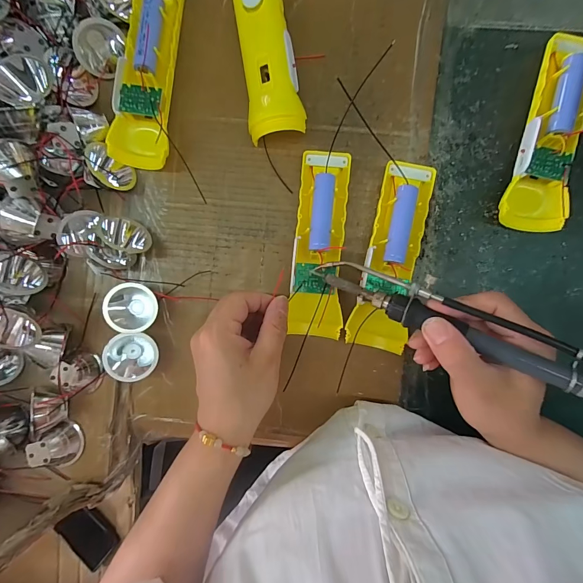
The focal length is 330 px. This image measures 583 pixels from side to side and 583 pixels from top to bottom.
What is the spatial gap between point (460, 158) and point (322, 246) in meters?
0.149

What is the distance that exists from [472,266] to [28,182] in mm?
372

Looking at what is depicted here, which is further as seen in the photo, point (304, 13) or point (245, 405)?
point (304, 13)

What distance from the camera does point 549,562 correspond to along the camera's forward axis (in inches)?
6.40

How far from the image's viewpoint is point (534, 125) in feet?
0.855

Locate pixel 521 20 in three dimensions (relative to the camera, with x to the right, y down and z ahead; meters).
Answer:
(0.188, -0.222, 0.272)

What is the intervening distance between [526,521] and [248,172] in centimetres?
31.3

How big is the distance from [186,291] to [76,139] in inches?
5.89

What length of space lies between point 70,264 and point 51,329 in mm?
63

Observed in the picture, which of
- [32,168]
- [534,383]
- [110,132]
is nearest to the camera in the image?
[534,383]

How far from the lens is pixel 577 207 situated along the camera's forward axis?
0.946ft

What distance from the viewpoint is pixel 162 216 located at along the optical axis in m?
0.312

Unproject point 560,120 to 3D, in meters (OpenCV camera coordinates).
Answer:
(0.208, -0.132, 0.257)

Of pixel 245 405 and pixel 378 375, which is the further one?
pixel 378 375

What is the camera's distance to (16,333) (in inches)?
10.30

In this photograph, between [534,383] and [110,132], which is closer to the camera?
[534,383]

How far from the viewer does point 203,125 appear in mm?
304

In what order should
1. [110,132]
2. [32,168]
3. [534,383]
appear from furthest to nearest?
1. [110,132]
2. [32,168]
3. [534,383]

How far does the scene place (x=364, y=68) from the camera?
0.286 meters

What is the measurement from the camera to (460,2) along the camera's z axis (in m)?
0.276

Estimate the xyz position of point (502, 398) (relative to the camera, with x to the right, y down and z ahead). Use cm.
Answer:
(13.4, 6.8, 21.2)

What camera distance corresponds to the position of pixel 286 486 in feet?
0.780

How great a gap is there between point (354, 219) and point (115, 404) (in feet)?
0.921
